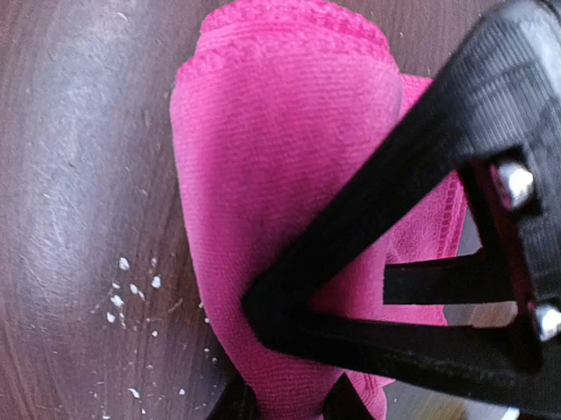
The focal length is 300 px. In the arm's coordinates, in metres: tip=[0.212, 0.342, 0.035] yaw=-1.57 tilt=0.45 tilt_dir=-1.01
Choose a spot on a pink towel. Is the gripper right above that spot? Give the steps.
Pink towel: pixel (293, 89)
Spot straight below the gripper: (289, 367)
Gap right in the picture ≈ -0.004 m
Gap up in the picture ≈ 0.084 m
Picture right, in the arm's axes = (cos(yaw), sin(yaw)) = (cos(-1.57), sin(-1.57)) = (0.001, -1.000)
Picture up, in the arm's axes = (-sin(yaw), cos(yaw)) = (1.000, 0.001)
Move = gap right · picture right + gap up · picture up = -0.004 · (0.001, -1.000) + 0.084 · (1.000, 0.001) = (0.084, 0.004) m
Goal = tip + move = (0.212, 0.342) + (0.084, 0.004) = (0.296, 0.346) m
Length of the move = √(0.084² + 0.004²) = 0.084 m
Lined up (within 0.02 m)? 0.084 ≥ 0.02, so no
